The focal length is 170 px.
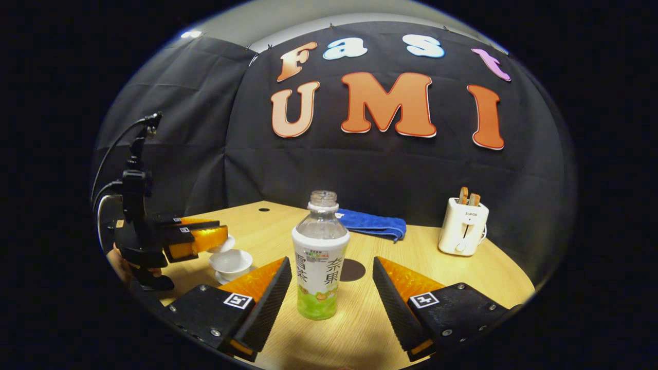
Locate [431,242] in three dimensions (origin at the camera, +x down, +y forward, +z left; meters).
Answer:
(0.192, 0.425, -0.321)

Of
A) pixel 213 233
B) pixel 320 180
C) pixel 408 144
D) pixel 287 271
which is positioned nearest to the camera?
pixel 287 271

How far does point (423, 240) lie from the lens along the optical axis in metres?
0.450

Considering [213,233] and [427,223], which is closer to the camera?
[213,233]

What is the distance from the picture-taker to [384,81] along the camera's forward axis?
1.588ft

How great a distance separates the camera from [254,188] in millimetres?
834

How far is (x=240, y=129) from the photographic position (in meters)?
0.829

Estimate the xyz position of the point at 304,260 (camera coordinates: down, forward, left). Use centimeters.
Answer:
(8.3, 15.3, 2.6)

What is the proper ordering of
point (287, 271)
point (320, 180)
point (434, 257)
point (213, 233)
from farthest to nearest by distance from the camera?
point (320, 180)
point (434, 257)
point (213, 233)
point (287, 271)

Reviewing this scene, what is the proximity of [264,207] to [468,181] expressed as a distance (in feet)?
2.756

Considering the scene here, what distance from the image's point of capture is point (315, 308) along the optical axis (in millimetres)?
165

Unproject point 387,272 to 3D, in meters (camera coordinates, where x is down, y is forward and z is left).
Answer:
(0.074, 0.109, -0.046)

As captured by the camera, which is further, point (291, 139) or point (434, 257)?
point (291, 139)

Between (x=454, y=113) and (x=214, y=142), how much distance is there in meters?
1.163

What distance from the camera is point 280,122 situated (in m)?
0.711

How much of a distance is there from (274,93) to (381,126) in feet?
2.006

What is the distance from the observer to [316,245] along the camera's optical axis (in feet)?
0.471

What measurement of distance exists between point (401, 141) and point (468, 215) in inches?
13.85

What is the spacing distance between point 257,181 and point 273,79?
26.61 inches

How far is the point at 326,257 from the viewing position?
148mm

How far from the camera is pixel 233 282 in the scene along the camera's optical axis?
0.286ft

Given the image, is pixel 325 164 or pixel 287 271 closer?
pixel 287 271

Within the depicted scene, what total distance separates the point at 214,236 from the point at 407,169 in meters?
0.573
